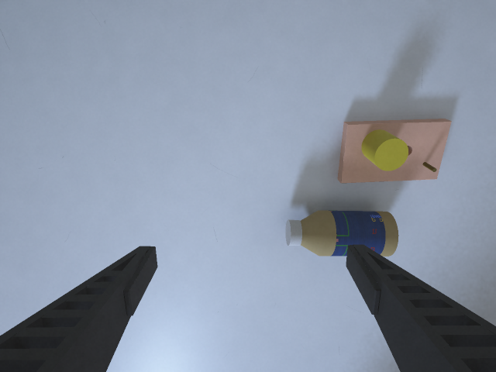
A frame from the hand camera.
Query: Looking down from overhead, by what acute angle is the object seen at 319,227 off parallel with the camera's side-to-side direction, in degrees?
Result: 3
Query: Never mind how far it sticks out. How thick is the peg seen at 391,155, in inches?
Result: 1.3
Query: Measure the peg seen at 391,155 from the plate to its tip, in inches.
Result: 1.3
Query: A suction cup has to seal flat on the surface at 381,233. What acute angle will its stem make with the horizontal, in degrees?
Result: 57
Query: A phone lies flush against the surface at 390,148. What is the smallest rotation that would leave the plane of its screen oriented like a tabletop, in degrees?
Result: 0
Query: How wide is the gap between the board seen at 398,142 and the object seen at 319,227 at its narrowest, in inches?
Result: 1.3
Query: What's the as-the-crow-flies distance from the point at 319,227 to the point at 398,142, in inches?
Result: 4.7
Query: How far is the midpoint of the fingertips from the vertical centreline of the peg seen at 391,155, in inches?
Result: 6.1
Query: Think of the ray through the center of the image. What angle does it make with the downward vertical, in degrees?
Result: 25
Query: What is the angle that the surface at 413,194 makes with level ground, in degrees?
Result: 0
